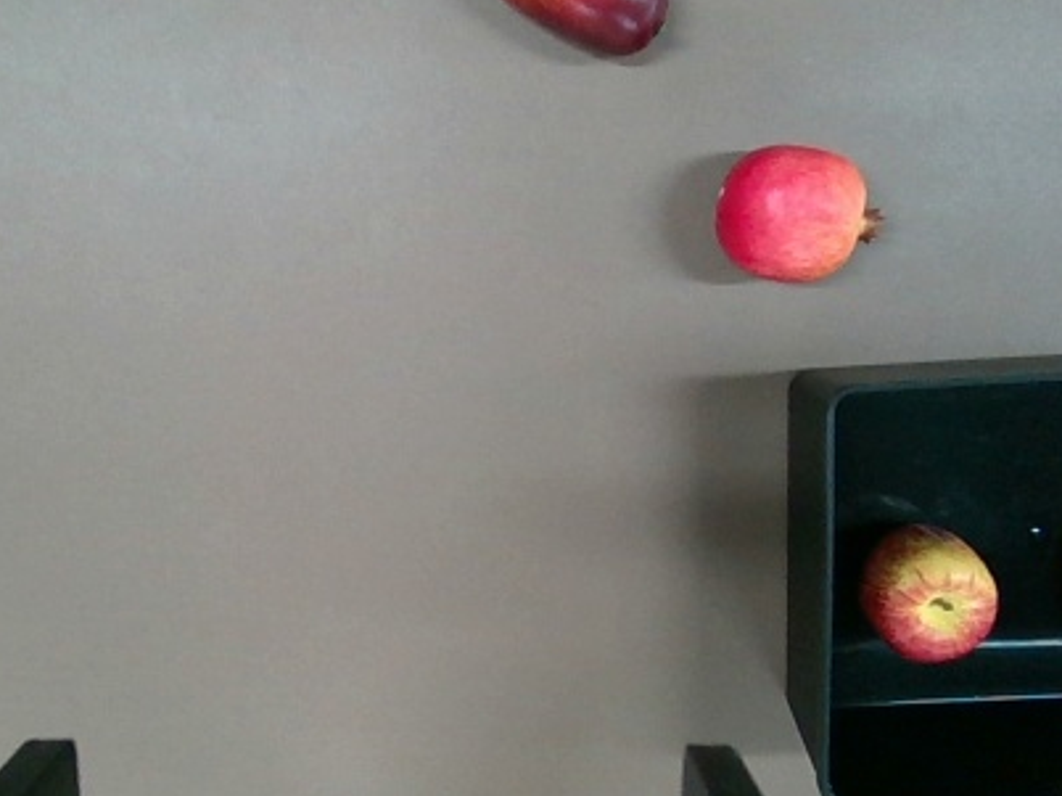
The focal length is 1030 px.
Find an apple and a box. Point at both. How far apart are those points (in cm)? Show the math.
Apple: pixel (925, 585), depth ≈ 57.3 cm
Box: pixel (997, 450), depth ≈ 62.5 cm
Gap in the image plane ≈ 10.1 cm
Depth gap = 62.5 - 57.3 = 5.2 cm
Total distance = √(gap in the image plane² + depth gap²) = √(10.1² + 5.2²) = 11.4 cm
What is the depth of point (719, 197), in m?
0.563
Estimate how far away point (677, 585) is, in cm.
65.0
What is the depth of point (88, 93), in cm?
60.2
